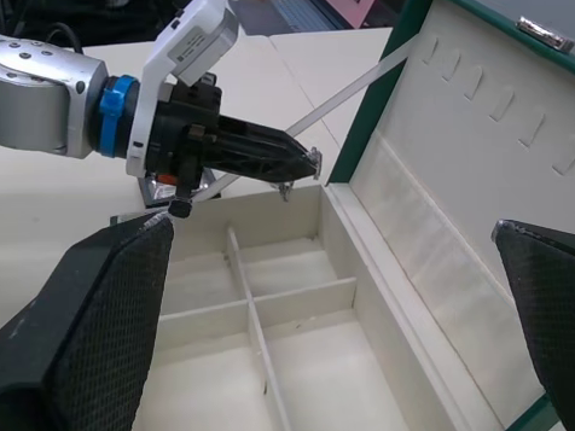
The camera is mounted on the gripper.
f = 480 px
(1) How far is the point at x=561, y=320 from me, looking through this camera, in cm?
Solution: The point at x=561, y=320 sits about 7.9 centimetres away.
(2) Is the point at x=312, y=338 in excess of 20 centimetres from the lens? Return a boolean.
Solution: true
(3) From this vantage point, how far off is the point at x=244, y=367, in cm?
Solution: About 31.5 centimetres.
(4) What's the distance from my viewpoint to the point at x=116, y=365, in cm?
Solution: It's about 7.2 centimetres away.
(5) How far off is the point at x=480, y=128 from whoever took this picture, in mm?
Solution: Roughly 259 millimetres.
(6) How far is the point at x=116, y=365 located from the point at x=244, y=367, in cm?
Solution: Estimated: 25.5 centimetres.
